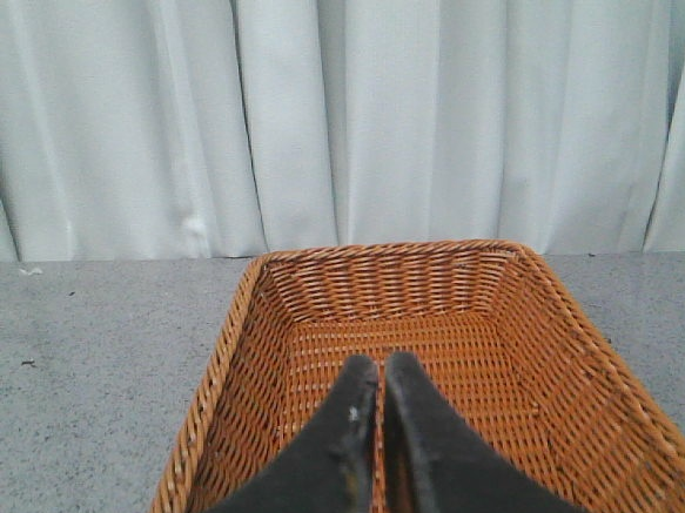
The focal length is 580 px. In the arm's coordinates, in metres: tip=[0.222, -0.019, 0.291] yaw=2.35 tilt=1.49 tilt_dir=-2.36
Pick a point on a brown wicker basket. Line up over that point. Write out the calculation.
Brown wicker basket: pixel (495, 328)
Going straight down, the gripper lands: below the picture
Offset right in the picture: about 0.106 m
Offset up in the picture: about 0.320 m
Picture right, in the arm's axes = (cos(yaw), sin(yaw)) = (cos(2.35), sin(2.35)) = (-0.703, 0.711)
Picture up, in the arm's axes = (-sin(yaw), cos(yaw)) = (-0.711, -0.703)
Move = offset right * picture right + offset up * picture up = 0.106 * (-0.703, 0.711) + 0.320 * (-0.711, -0.703) = (-0.302, -0.150) m
Target = tip + move = (0.222, -0.019) + (-0.302, -0.150) = (-0.080, -0.169) m
Length of the move = sqrt((-0.302)^2 + (-0.150)^2) = 0.337 m
Lined up to begin with (within 0.02 m)? 0.337 >= 0.02, so no
